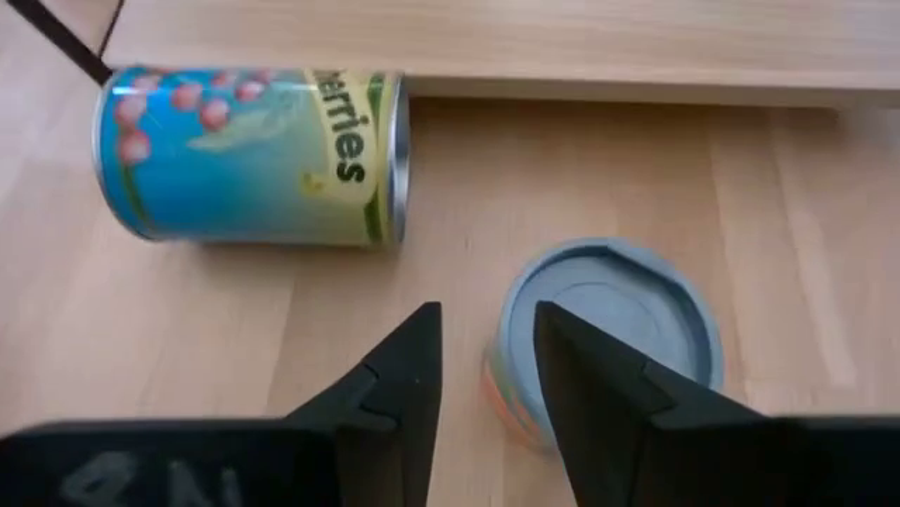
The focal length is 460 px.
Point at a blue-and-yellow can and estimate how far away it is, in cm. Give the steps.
Position in the image: (248, 154)
Opposite edges: (248, 240), (253, 70)
Size in pixels = sqrt((253 - 248)^2 + (240 - 70)^2) = 170 px
Actual size: about 6.0 cm
Depth = focal length * actual size / size in pixels = 460 * 6.0 / 170 = 16.2 cm
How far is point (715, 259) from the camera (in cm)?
20.4
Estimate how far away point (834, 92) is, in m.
0.189
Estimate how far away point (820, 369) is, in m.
0.186
